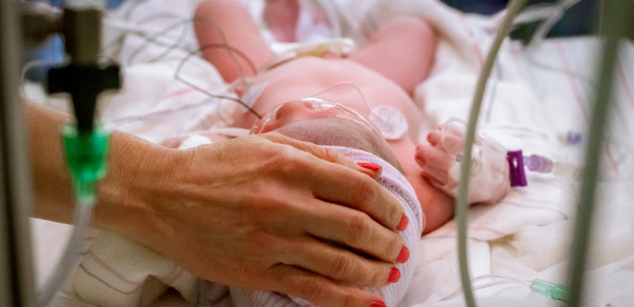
- spatial distance the plastic connector at (x=86, y=159) to the spot at (x=384, y=201): 21.9cm
- depth of the plastic connector at (x=86, y=159): 46.4cm
- viewer distance to the spot at (x=384, y=201): 61.0cm
- depth excess of the spot at (x=265, y=228) over the spot at (x=592, y=151): 16.5cm
- depth at the spot at (x=268, y=172): 60.6cm
- point-to-point distance the spot at (x=268, y=172)–the spot at (x=592, y=151): 23.4cm
